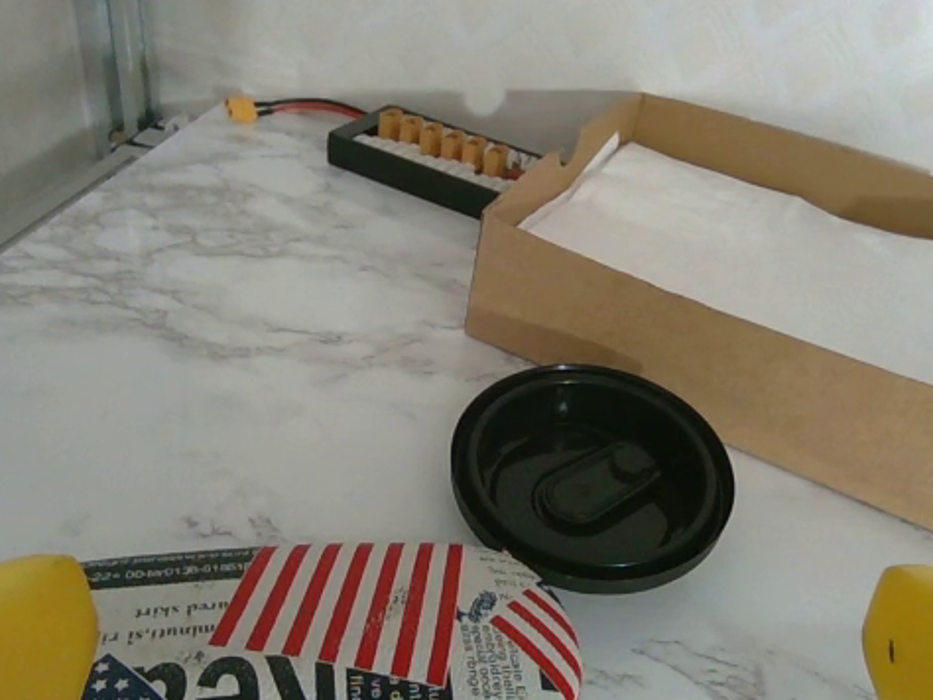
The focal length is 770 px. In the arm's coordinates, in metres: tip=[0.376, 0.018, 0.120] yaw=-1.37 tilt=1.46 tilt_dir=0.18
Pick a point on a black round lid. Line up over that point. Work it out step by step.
Black round lid: pixel (591, 480)
Where the gripper would land: below the picture
Offset right in the picture ≈ 0.049 m
Offset up in the picture ≈ 0.123 m
Picture right, in the arm's axes = (cos(yaw), sin(yaw)) = (cos(-1.37), sin(-1.37)) = (0.199, -0.980)
Picture up, in the arm's axes = (-sin(yaw), cos(yaw)) = (0.980, 0.199)
Move = offset right * picture right + offset up * picture up = 0.049 * (0.199, -0.980) + 0.123 * (0.980, 0.199) = (0.130, -0.024) m
Target = tip + move = (0.376, 0.018) + (0.130, -0.024) = (0.506, -0.006) m
Distance to move = sqrt(0.130^2 + (-0.024)^2) = 0.132 m
Lined up already (within 0.02 m)? 0.132 >= 0.02, so no
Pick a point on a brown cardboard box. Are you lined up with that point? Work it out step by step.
Brown cardboard box: pixel (770, 354)
Where the gripper would land: below the picture
Offset right in the picture ≈ 0.109 m
Offset up in the picture ≈ 0.158 m
Picture right, in the arm's axes = (cos(yaw), sin(yaw)) = (cos(-1.37), sin(-1.37)) = (0.199, -0.980)
Picture up, in the arm's axes = (-sin(yaw), cos(yaw)) = (0.980, 0.199)
Move = offset right * picture right + offset up * picture up = 0.109 * (0.199, -0.980) + 0.158 * (0.980, 0.199) = (0.177, -0.075) m
Target = tip + move = (0.376, 0.018) + (0.177, -0.075) = (0.553, -0.057) m
Distance to move = sqrt(0.177^2 + (-0.075)^2) = 0.192 m
Lined up (within 0.02 m)? 0.192 >= 0.02, so no
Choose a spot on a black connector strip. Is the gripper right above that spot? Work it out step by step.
Black connector strip: pixel (437, 158)
Where the gripper would land: below the picture
Offset right in the picture ≈ -0.014 m
Offset up in the picture ≈ 0.362 m
Picture right, in the arm's axes = (cos(yaw), sin(yaw)) = (cos(-1.37), sin(-1.37)) = (0.199, -0.980)
Picture up, in the arm's axes = (-sin(yaw), cos(yaw)) = (0.980, 0.199)
Move = offset right * picture right + offset up * picture up = -0.014 * (0.199, -0.980) + 0.362 * (0.980, 0.199) = (0.352, 0.086) m
Target = tip + move = (0.376, 0.018) + (0.352, 0.086) = (0.728, 0.104) m
Distance to move = sqrt(0.352^2 + 0.086^2) = 0.362 m
Lined up (within 0.02 m)? 0.362 >= 0.02, so no
